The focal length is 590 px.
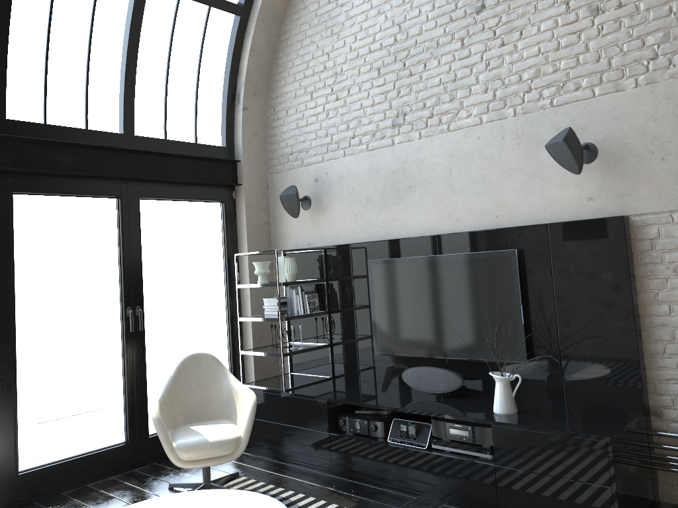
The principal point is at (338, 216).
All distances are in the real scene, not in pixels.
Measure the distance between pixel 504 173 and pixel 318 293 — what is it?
2034 mm

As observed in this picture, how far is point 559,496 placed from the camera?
3213mm

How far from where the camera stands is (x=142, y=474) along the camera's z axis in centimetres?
463

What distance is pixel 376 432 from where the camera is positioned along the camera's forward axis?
4150 mm

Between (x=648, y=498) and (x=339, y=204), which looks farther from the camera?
(x=339, y=204)

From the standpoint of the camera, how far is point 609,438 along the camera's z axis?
3.04 metres

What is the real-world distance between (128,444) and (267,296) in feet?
5.93

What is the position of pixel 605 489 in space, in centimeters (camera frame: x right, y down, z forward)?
(139, 142, 305)

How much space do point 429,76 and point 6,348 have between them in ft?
12.3

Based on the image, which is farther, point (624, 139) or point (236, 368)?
point (236, 368)

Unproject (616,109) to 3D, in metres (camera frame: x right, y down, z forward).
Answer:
(1.76, -0.67, 3.71)

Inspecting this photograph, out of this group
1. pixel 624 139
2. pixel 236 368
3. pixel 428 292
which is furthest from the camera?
pixel 236 368

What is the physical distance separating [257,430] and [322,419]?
31.7 inches

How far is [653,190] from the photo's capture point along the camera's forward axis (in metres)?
3.56

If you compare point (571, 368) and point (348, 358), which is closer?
point (571, 368)

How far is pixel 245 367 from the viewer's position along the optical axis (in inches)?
223

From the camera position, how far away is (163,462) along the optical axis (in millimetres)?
4905

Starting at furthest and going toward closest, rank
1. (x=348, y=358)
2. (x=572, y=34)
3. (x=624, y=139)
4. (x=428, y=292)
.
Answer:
(x=348, y=358) > (x=428, y=292) > (x=572, y=34) > (x=624, y=139)

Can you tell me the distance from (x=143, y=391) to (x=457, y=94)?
11.5 feet

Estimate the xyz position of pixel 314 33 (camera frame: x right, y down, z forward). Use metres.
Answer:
(-0.23, -1.73, 5.56)

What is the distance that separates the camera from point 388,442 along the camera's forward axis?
406 cm

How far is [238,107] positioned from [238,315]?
2.06 m

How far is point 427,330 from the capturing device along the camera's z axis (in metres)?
4.45
